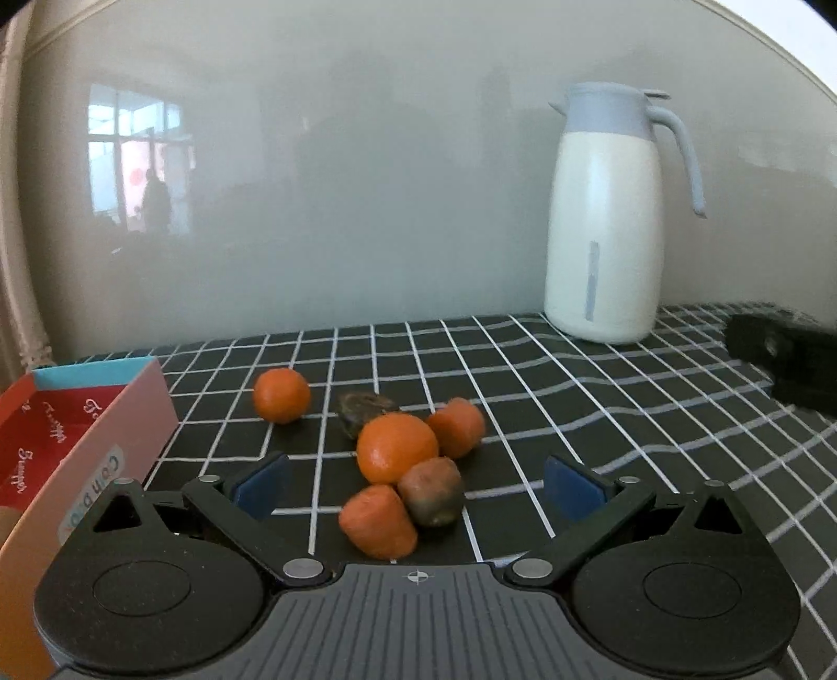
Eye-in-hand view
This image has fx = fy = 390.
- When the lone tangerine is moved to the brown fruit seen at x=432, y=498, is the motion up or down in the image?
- down
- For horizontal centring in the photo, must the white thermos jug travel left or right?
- left
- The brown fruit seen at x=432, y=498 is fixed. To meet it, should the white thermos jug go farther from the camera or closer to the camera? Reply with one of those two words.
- closer
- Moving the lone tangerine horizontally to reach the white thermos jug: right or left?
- right
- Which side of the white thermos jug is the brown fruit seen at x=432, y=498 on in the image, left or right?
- left
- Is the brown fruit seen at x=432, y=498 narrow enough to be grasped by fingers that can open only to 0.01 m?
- no
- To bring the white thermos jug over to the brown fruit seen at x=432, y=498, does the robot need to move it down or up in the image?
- down
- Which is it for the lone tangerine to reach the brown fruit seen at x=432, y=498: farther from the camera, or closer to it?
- closer
